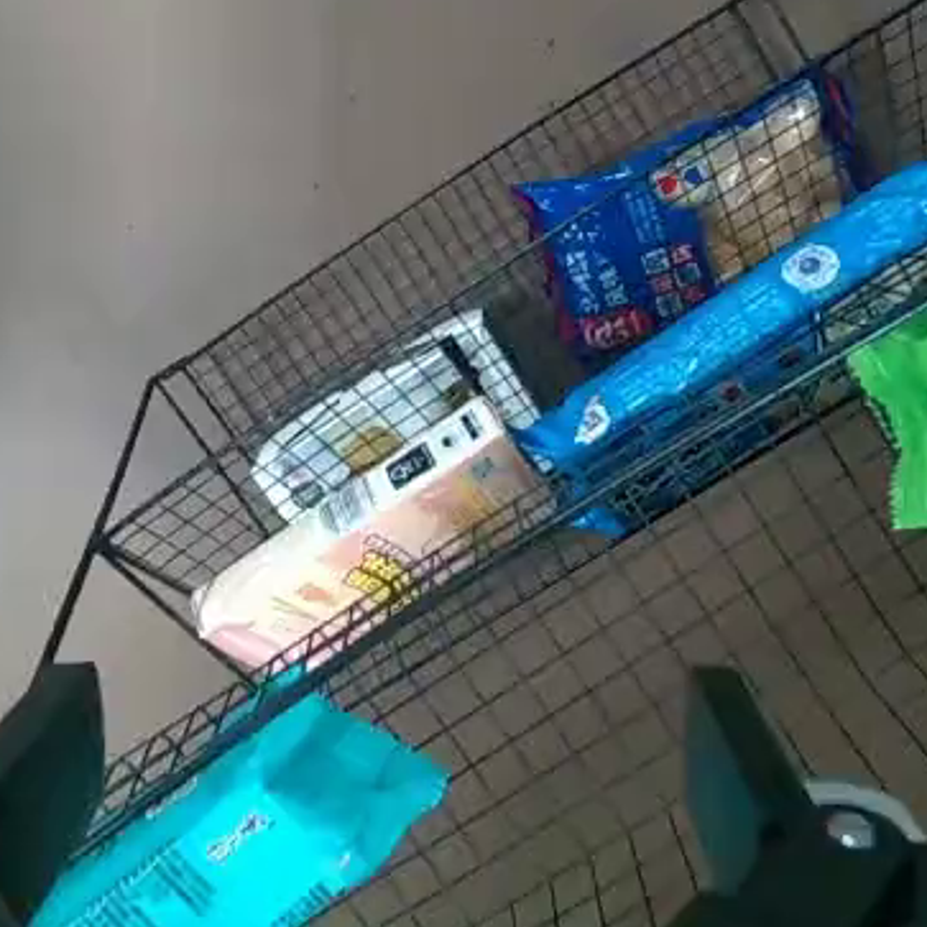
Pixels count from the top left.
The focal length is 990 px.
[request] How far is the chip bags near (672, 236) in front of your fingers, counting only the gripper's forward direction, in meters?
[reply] approximately 0.398 m
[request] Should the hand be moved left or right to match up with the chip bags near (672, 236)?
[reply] right
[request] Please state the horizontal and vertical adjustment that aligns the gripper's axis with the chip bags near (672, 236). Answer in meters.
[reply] 0.126 m to the right, 0.060 m up
